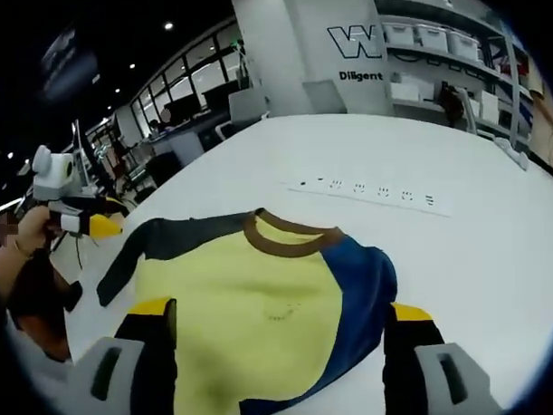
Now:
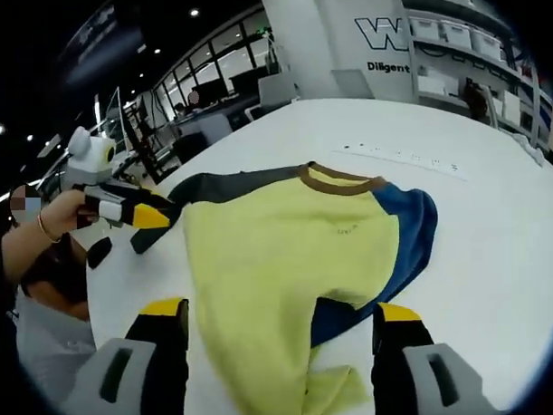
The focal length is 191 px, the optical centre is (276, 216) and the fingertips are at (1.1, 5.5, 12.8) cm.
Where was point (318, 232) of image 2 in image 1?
[257, 309]
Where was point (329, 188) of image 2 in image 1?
[274, 247]
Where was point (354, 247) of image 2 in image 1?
[290, 334]
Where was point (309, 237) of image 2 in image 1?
[248, 316]
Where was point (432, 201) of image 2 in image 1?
[392, 267]
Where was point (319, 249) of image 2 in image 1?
[255, 331]
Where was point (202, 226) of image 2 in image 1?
[151, 287]
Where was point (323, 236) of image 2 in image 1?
[262, 315]
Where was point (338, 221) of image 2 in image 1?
[280, 294]
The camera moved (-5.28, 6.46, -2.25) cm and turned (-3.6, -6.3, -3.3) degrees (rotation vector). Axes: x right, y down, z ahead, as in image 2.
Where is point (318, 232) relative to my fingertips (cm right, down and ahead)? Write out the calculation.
Match in image 1: (257, 309)
Lens distortion: too large to triangulate
Estimated depth ≈ 20.8 cm
Right of the camera = (x - centre x) × depth / focal length = (318 - 276) × 20.8 / 191 = 4.6 cm
Down from the camera = (y - centre y) × depth / focal length = (232 - 216) × 20.8 / 191 = 1.7 cm
From the fingertips = (right, down, depth) - fingertips = (4.6, 1.7, 20.8) - (1.1, 5.5, 12.8) = (3.5, -3.8, 8.0) cm
Between the fingers? no
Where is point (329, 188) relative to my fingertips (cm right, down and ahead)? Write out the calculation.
Match in image 1: (274, 247)
Lens distortion: small
With the camera's turn undone = (274, 247) rotated by (3.6, 6.3, 3.3) degrees = (294, 235)
Shift in y = 235 - 188 = 47 px
Pixels from centre = 235 - 216 = 19 px
Depth = (focal length × move down - pixels from centre × move ahead) / shift = (191 × 6.46 - 19 × (-2.25)) / 47 = (1233.86 - (-42.75)) / 47 = 1276.61 / 47 = 27.2 cm
Right of the camera ≈ 7.9 cm
Down from the camera ≈ -4.2 cm
From the fingertips = (right, down, depth) - fingertips = (7.9, -4.2, 27.2) - (1.1, 5.5, 12.8) = (6.8, -9.7, 14.4) cm
Between the fingers? no
